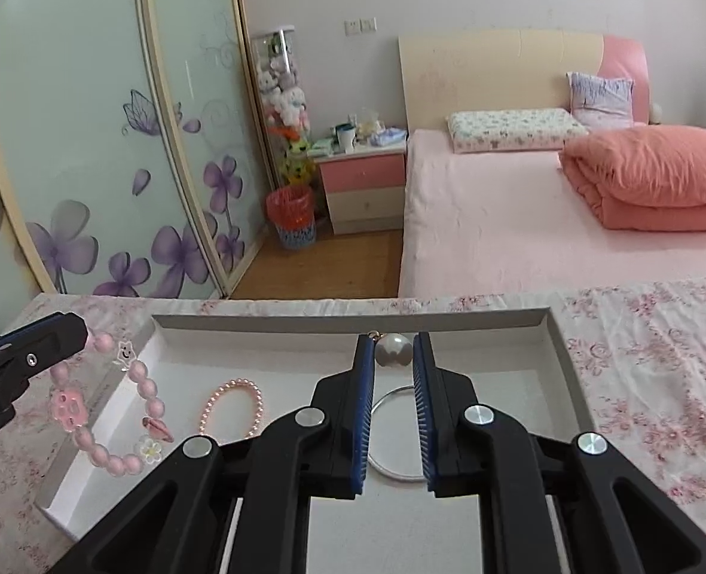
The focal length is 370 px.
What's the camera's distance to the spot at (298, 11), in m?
around 1.654 meters
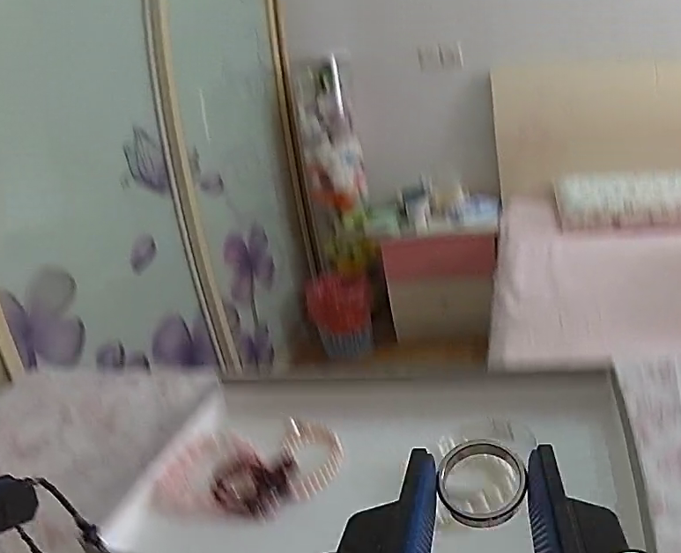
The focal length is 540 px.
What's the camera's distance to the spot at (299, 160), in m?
around 2.433 meters
